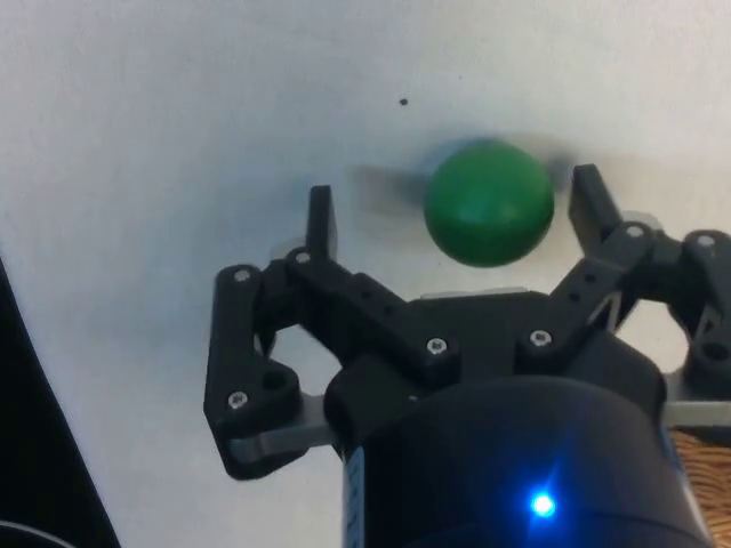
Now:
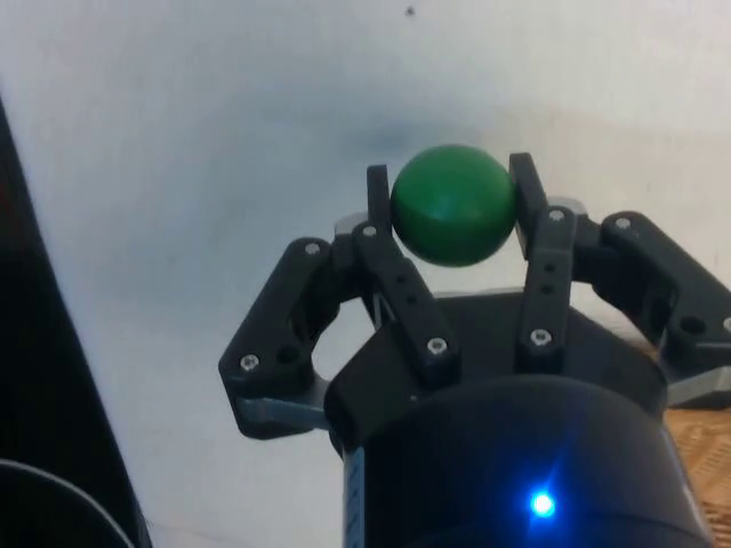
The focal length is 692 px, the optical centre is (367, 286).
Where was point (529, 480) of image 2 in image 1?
on the gripper
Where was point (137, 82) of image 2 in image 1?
[116, 173]
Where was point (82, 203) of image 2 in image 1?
[63, 288]
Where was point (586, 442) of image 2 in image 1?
on the gripper
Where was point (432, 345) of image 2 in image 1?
moved
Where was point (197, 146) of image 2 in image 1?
[181, 234]
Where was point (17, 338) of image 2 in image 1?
[1, 414]
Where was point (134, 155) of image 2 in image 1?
[115, 242]
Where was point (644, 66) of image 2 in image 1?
[657, 159]
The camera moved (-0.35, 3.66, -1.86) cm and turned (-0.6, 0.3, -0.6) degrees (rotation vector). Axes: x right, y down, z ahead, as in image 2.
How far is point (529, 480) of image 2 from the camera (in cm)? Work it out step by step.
Match in image 1: it moves with the camera, so can't triangulate
Depth: about 10.3 cm
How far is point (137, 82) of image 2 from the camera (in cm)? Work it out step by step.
Match in image 1: (116, 173)
Lens distortion: small
Corrected for the turn = (116, 173) rotated by (0.6, -0.3, 0.6) degrees = (113, 163)
Parallax in y = 163 - 82 = 81 px
Pixels from centre = 163 - 286 = -123 px
Depth = (focal length * move down - pixels from centre * move ahead) / parallax = (692 * 3.66 - (-123) * (-1.86)) / 81 = (2532.72 - 228.78) / 81 = 2303.94 / 81 = 28.4 cm
